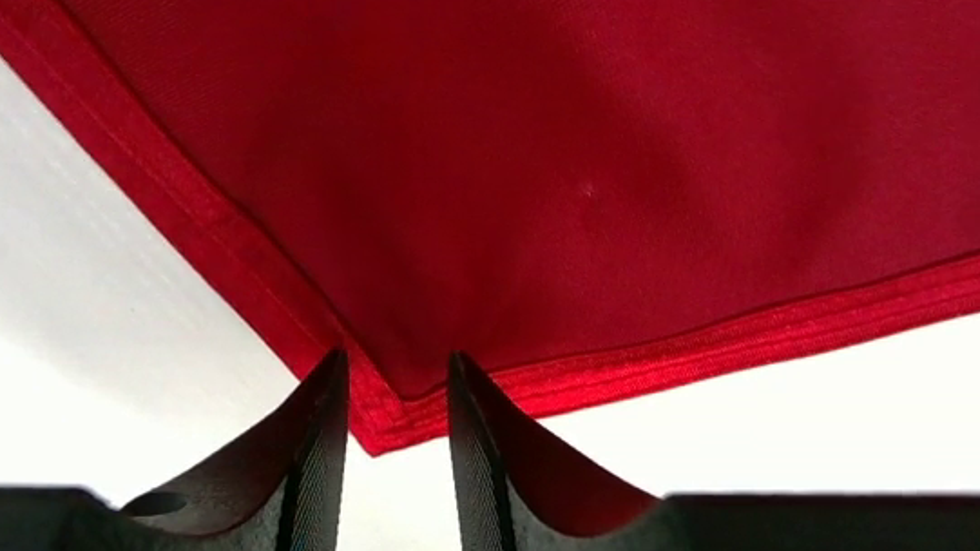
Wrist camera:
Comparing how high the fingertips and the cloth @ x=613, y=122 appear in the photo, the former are lower.
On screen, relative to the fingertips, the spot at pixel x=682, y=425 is lower.
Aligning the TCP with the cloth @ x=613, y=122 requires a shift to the right.
